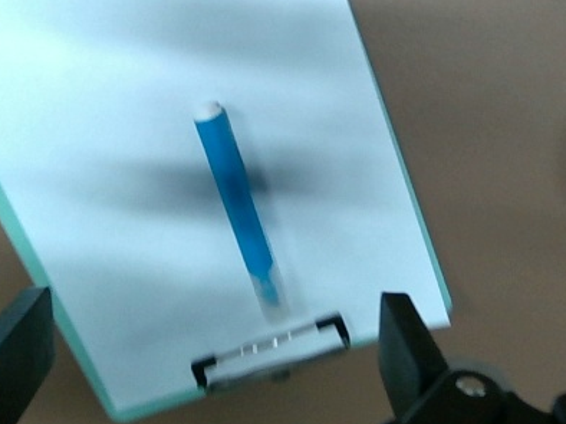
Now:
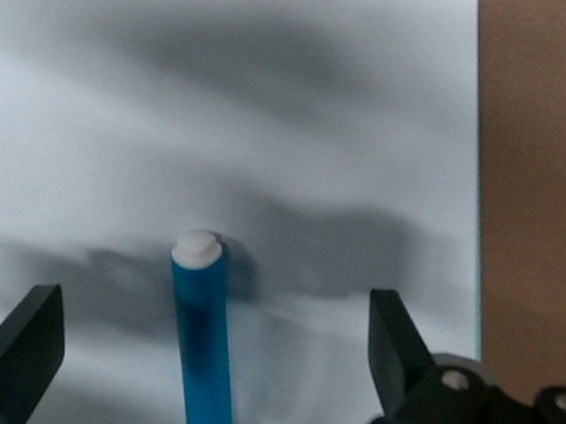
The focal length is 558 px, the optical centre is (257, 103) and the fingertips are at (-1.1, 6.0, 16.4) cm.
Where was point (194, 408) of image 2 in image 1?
[240, 225]
